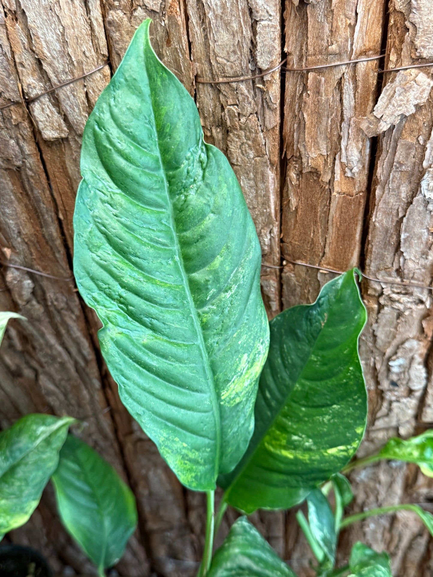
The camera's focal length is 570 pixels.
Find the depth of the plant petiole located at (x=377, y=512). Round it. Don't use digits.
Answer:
forty-three centimetres
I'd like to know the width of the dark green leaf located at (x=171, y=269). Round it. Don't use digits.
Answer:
ten centimetres
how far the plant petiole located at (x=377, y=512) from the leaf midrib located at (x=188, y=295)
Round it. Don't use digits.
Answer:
twenty-five centimetres
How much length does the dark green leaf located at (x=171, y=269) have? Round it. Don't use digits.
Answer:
twenty-four centimetres
